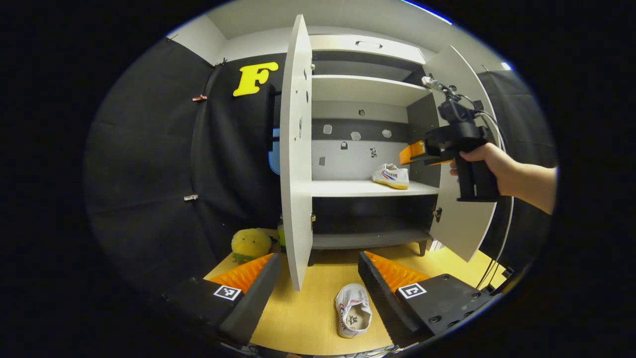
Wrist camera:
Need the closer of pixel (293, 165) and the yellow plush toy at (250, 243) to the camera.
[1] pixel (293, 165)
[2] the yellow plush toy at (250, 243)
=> [1]
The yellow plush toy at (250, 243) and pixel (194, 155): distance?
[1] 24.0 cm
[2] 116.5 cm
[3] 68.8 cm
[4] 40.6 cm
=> [3]
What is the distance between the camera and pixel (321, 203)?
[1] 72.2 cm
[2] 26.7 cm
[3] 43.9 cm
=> [1]
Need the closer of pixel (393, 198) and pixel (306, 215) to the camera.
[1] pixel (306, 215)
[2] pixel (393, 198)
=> [1]
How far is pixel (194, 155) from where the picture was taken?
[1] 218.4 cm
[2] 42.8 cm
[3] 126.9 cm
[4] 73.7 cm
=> [4]
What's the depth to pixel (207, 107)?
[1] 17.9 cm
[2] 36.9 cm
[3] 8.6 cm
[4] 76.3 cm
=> [4]
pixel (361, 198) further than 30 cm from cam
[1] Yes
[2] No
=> [1]
